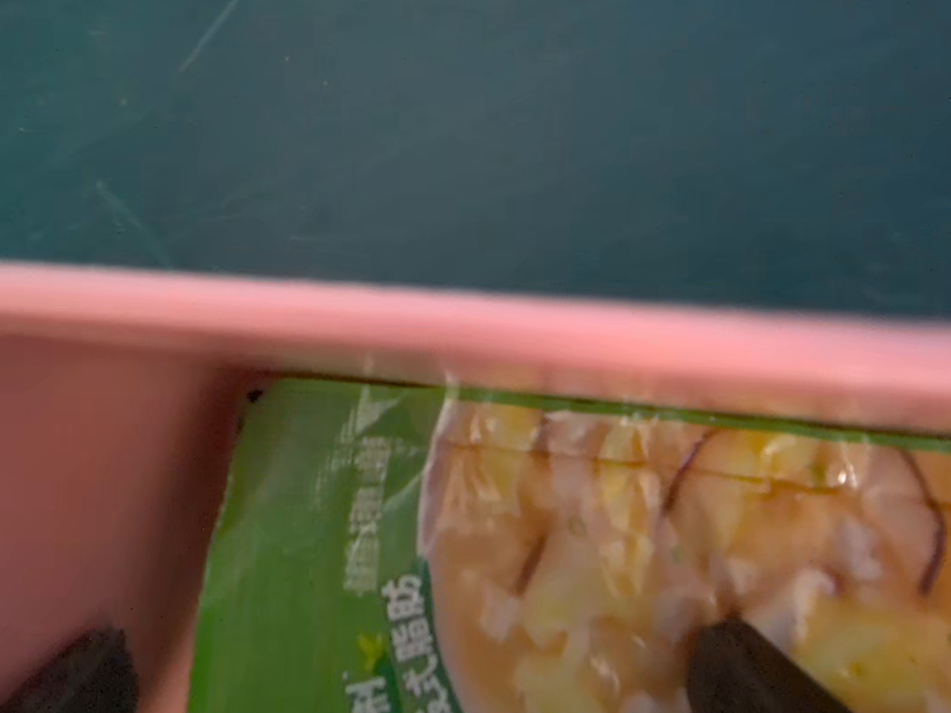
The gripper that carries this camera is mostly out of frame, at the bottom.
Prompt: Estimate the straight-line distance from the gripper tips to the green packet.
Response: 0.023 metres

